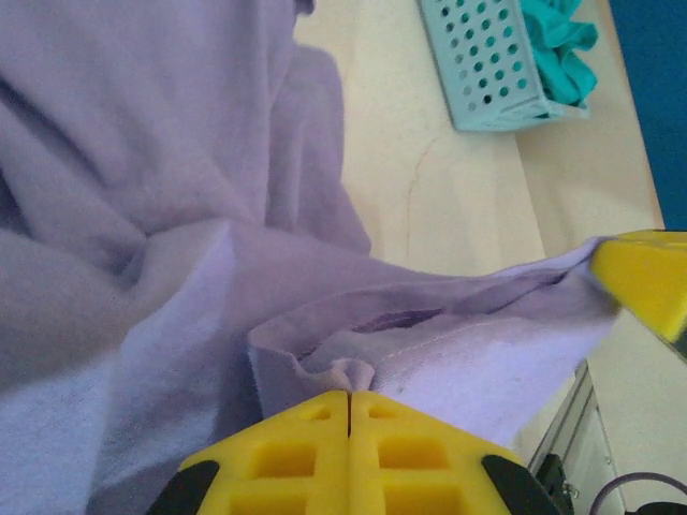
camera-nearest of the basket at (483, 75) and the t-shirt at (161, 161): t-shirt
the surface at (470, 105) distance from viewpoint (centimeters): 38.5
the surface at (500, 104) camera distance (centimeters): 36.8
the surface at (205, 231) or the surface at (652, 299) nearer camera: surface at (205, 231)
